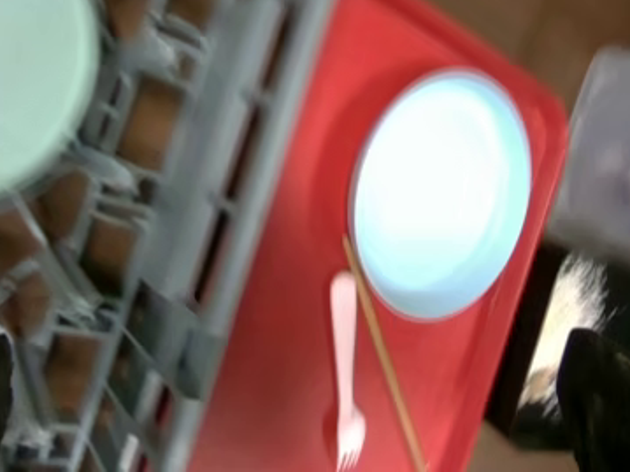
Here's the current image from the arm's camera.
<question>Operator question: is the plate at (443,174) on the right of the gripper? Return a boolean.</question>
<answer>True</answer>
<question>Determine the left-right offset of the thin chopstick from the fingertips.</question>
<answer>Right 2 in</answer>
<question>How far past the fingertips, in the pointing direction, is the plate?</question>
<answer>13 in</answer>
<question>Is the white fork located on the left relative to the gripper in this image? Return a boolean.</question>
<answer>False</answer>
<question>Project the fingertip-to-white fork vector onto the approach axis: how long is it?</question>
<answer>10 in</answer>
<question>How far does the TCP still need to travel forward to reach the level of the thin chopstick?</question>
<answer>10 in</answer>
